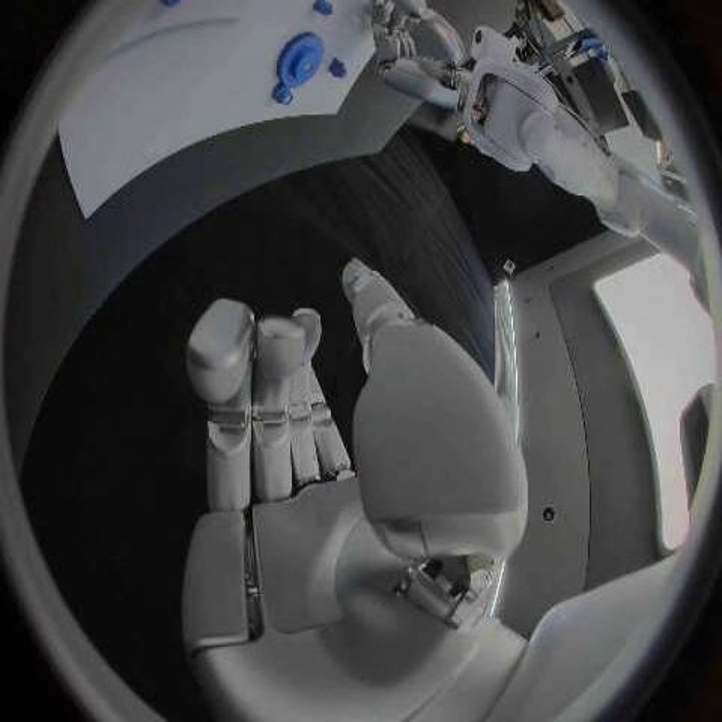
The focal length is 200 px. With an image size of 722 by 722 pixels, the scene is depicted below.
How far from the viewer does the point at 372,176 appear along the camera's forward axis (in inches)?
42.45

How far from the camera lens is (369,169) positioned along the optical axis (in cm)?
107.6

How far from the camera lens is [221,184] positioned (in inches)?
8.36

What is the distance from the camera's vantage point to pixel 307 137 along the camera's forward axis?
27.8 centimetres

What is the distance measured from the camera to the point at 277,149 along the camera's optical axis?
0.25m

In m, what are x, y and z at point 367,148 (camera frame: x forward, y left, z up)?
(0.494, -0.040, 0.527)

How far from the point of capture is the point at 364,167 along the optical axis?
105.0 centimetres

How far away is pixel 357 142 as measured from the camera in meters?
0.42

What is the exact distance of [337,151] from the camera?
0.40m

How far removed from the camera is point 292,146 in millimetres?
271
